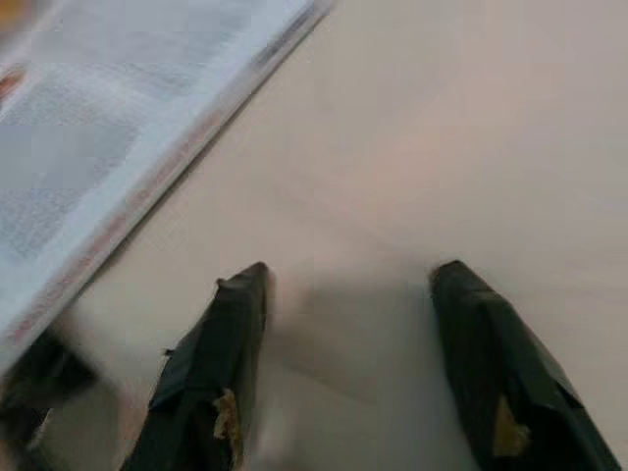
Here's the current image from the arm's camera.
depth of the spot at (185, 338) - 7.6 centimetres
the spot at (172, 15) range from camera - 17.4 centimetres
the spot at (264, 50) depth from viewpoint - 14.9 centimetres
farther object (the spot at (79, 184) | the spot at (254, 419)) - the spot at (79, 184)
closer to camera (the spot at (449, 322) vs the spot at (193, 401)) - the spot at (193, 401)
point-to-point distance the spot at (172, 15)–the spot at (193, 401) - 16.9 centimetres
